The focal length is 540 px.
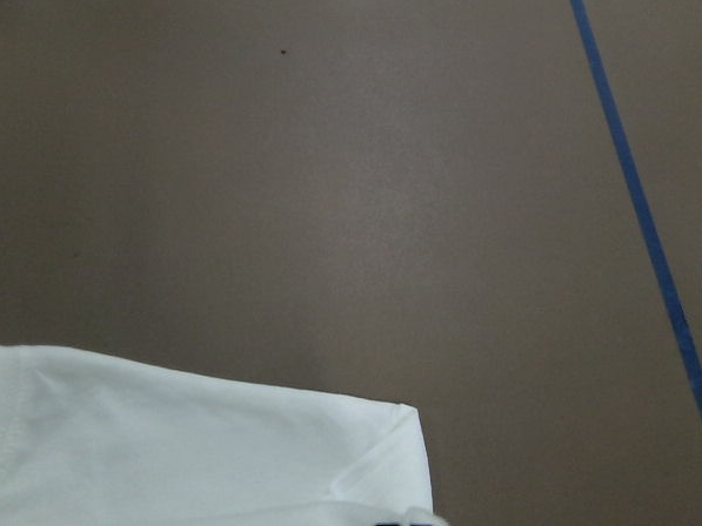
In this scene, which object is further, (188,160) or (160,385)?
(188,160)

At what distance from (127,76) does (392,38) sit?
0.169 metres

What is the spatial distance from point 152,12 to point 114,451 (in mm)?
264

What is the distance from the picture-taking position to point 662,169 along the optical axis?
34.8cm

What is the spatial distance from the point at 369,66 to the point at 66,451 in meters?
0.275

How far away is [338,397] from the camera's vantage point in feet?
0.870

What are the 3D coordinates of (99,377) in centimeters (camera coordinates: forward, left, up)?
(25.6, 11.8, -5.4)

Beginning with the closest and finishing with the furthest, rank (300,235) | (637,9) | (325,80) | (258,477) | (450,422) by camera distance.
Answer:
(258,477), (450,422), (300,235), (325,80), (637,9)

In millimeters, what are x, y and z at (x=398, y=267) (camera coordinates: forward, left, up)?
(299, -26, -2)

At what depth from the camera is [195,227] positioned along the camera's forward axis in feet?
0.960

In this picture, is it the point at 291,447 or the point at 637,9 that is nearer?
the point at 291,447

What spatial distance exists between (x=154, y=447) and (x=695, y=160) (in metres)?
0.366

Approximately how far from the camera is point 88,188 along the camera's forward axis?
0.293 m

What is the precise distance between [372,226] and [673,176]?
0.202 metres

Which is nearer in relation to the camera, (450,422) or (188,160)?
(450,422)

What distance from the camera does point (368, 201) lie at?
0.313 metres

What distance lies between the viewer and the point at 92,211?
28.9cm

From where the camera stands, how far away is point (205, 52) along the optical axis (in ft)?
1.111

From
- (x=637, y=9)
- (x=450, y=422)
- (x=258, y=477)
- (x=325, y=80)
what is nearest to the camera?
(x=258, y=477)

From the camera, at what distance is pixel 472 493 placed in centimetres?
25.7

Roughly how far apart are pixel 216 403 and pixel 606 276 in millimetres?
226

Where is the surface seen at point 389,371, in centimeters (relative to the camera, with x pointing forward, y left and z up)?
(27.5, -2.0, -5.5)

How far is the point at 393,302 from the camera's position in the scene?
290 millimetres
